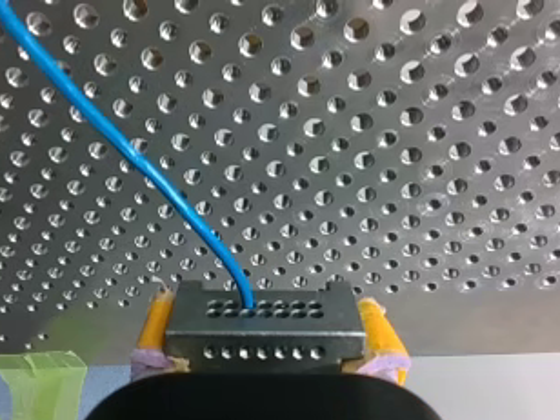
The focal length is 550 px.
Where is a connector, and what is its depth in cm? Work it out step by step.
Position in the image: (262, 342)
Endpoints: (166, 325), (364, 330)
Apparent size = √((364 − 166)² + (330 − 325)²) = 198 px
True size ≈ 4.1 cm
Depth = focal length × true size / apparent size = 550 × 4.1 / 198 = 11.4 cm
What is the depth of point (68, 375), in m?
0.40
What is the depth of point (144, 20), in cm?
20.9
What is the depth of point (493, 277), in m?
0.29
